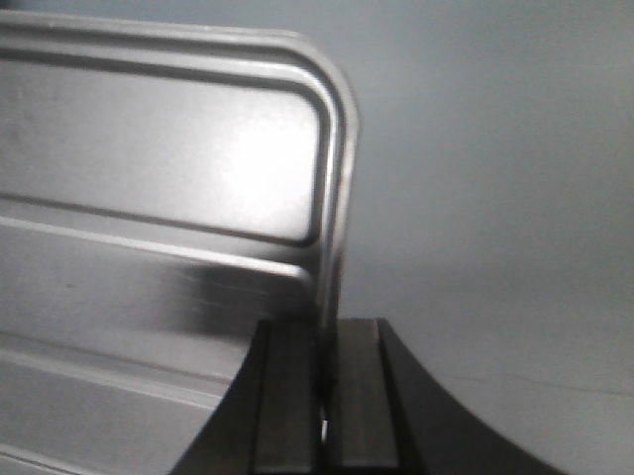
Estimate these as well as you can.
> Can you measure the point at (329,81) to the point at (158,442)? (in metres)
0.113 metres
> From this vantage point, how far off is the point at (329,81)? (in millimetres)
111 millimetres
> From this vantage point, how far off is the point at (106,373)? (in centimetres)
14.1 centimetres
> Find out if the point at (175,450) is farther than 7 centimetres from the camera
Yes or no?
yes
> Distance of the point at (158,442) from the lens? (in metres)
0.143 metres
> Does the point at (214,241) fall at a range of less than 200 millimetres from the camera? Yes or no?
yes
